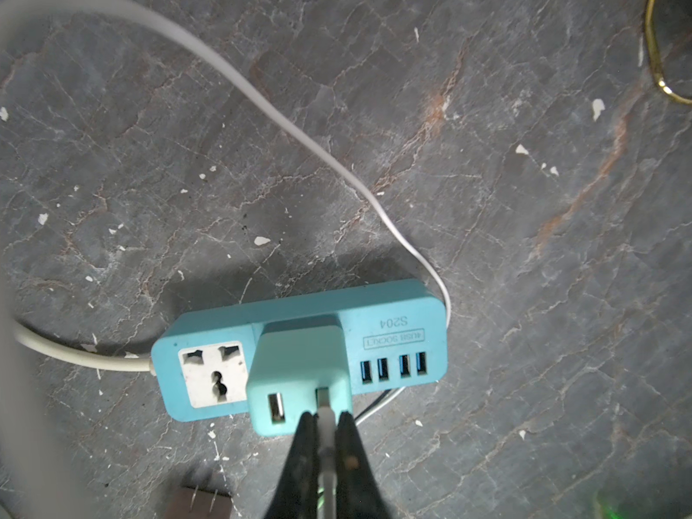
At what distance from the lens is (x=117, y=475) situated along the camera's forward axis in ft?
0.638

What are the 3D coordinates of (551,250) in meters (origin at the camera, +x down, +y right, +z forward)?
(-0.006, 0.131, 0.193)

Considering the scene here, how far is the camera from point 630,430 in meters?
0.232

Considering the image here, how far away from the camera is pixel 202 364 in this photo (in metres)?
0.152

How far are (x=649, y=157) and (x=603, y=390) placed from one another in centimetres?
15.1

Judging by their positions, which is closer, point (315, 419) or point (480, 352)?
point (315, 419)

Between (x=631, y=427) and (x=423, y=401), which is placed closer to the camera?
(x=423, y=401)

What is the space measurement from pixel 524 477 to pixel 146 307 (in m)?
0.296

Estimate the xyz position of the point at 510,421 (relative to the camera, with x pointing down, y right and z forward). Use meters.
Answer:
(0.111, 0.119, 0.219)

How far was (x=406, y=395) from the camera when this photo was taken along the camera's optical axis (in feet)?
0.672

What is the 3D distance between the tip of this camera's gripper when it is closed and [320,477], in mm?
29

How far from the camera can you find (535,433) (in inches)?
8.78

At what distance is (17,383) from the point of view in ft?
0.569

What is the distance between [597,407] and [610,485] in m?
0.073

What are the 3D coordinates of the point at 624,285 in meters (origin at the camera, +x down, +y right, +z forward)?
(0.016, 0.186, 0.204)

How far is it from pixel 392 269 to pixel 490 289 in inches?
2.65

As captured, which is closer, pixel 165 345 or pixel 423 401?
pixel 165 345

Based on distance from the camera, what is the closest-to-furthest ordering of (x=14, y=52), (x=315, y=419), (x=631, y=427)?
(x=315, y=419) → (x=14, y=52) → (x=631, y=427)

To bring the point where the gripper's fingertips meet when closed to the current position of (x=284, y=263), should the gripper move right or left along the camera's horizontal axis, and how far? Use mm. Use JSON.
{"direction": "left", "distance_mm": 34}

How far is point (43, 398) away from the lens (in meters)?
0.177

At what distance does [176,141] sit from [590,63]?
0.236 meters

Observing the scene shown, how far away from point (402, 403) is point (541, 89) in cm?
20.1

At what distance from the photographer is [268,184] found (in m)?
0.166

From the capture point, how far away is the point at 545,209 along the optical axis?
187 mm

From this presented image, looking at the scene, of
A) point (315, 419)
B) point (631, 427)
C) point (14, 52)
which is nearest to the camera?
point (315, 419)

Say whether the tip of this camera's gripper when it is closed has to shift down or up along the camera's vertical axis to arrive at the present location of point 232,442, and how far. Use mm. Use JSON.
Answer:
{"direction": "down", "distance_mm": 68}

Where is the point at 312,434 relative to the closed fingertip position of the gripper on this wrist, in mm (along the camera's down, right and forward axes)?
(-6, -5, -15)
